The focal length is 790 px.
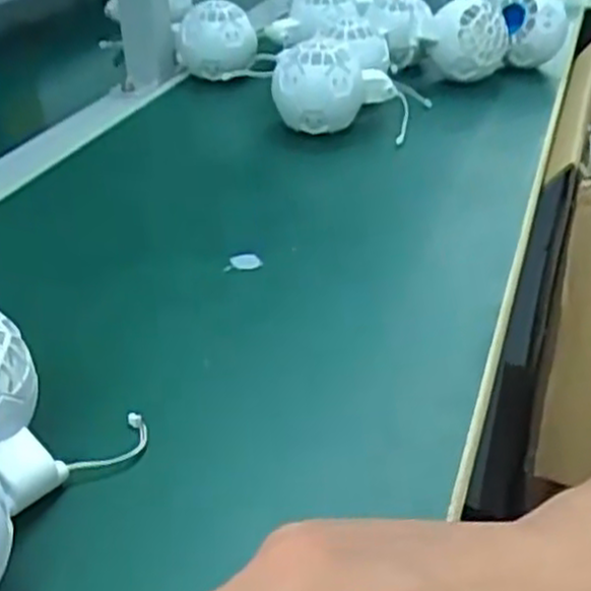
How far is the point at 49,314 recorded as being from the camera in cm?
53.6

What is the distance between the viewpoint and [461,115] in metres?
0.604

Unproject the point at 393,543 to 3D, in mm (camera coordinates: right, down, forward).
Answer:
(23, 58, 182)

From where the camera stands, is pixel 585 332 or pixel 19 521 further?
pixel 585 332

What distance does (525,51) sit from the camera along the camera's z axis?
0.667m

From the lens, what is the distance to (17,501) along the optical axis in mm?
262

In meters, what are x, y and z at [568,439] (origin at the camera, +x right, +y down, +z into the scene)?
(0.184, 0.097, 0.533)

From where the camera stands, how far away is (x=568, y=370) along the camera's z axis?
51.5cm

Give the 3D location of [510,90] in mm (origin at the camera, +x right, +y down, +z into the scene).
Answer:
(176, -168, 656)

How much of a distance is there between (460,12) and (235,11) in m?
0.178

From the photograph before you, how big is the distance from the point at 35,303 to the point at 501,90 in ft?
1.319

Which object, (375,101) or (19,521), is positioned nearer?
(19,521)

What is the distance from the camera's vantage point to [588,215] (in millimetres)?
487

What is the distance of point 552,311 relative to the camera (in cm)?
58.0

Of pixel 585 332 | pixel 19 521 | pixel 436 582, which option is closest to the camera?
pixel 436 582

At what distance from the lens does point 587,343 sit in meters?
0.506

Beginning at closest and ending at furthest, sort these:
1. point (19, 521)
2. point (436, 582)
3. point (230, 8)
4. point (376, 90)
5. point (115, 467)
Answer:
point (436, 582)
point (19, 521)
point (115, 467)
point (376, 90)
point (230, 8)

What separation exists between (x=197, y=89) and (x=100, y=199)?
0.168 m

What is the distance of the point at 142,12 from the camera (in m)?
0.654

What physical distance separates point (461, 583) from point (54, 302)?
418 mm

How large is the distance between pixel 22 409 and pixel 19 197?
28.0cm

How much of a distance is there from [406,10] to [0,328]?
0.495m

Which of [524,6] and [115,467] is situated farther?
[524,6]
